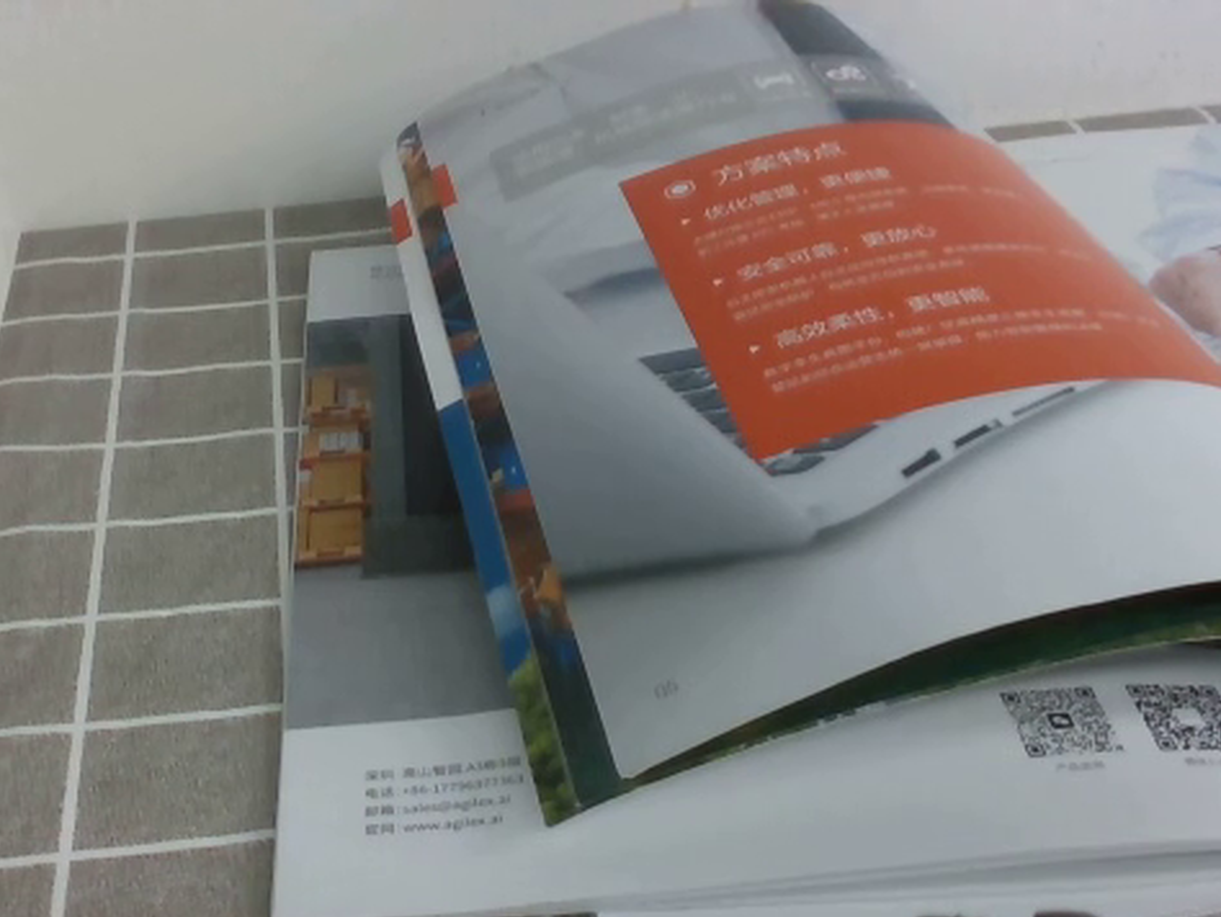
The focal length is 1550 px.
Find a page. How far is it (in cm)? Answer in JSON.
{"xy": [828, 410], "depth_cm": 32.6}
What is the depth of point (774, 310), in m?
0.352
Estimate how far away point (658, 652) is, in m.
0.310
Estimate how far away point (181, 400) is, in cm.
44.3
